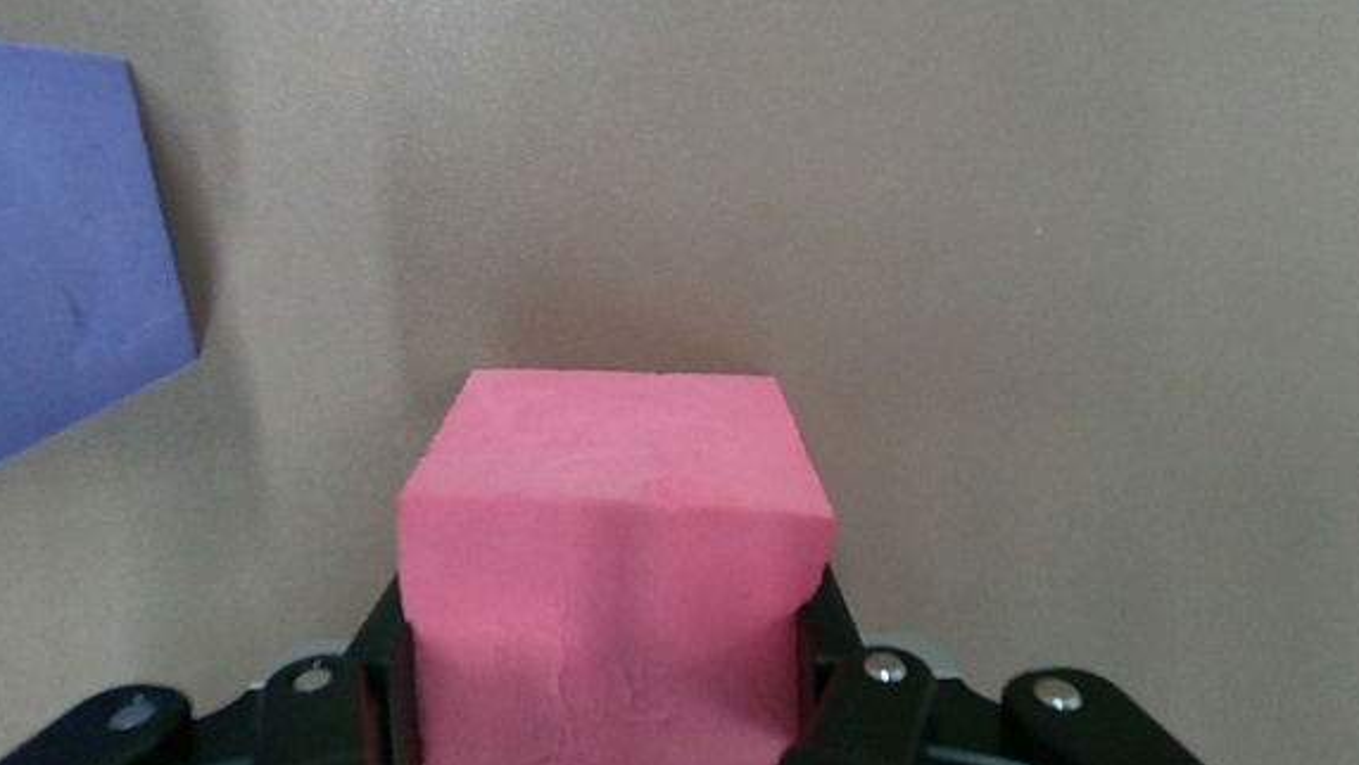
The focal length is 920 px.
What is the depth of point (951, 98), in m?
0.177
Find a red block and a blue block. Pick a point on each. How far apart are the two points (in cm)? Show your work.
Red block: pixel (616, 538), depth ≈ 11.9 cm
Blue block: pixel (46, 291), depth ≈ 13.8 cm
Offset in the image plane ≈ 9.3 cm
Depth offset = 13.8 - 11.9 = 1.9 cm
Distance = √(offset in the image plane² + depth offset²) = √(9.3² + 1.9²) = 9.5 cm
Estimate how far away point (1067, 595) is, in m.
0.193
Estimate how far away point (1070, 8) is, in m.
0.176
